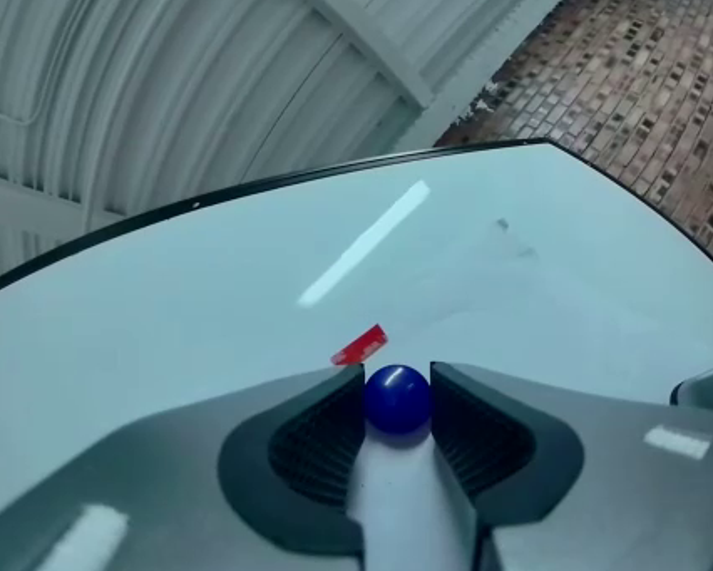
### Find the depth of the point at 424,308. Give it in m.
0.131

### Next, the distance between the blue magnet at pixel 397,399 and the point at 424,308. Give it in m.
0.051

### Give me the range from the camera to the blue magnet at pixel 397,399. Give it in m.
0.098

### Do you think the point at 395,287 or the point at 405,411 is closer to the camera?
point at 405,411

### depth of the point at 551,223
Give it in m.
0.177

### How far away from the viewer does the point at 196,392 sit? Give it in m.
0.103

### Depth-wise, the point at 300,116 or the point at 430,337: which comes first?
point at 430,337

